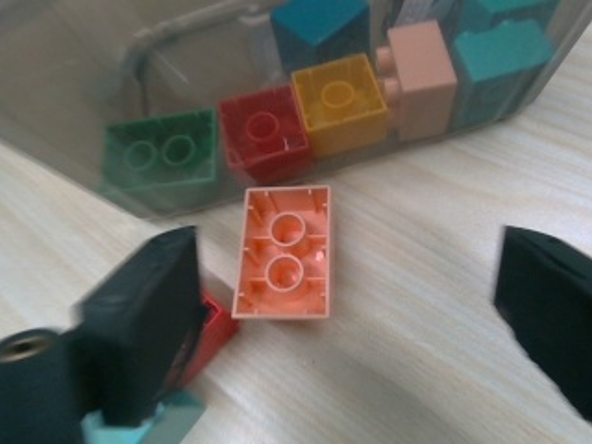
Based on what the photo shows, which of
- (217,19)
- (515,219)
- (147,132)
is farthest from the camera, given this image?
(515,219)

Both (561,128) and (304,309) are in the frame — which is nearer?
(304,309)

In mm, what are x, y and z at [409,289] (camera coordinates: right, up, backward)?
(43, -25, -149)

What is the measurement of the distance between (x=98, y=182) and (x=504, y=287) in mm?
129

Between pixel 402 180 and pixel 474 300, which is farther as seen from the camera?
pixel 402 180

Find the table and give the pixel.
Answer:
(496, 176)

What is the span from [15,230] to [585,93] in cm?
26.6

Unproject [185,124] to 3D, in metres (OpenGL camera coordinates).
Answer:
(-0.034, 0.030, -0.125)

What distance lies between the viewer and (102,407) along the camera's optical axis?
63 millimetres

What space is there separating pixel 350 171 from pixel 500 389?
0.100m

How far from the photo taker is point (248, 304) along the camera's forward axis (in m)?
0.135

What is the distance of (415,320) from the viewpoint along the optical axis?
5.66 inches

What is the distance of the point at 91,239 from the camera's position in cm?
18.3

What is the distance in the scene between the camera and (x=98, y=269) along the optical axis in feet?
0.578

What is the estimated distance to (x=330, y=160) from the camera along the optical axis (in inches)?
6.47

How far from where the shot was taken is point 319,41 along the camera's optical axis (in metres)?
0.106

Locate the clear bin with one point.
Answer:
(43, 119)

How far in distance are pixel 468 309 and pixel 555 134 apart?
0.087 m

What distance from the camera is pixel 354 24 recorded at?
10.4 centimetres
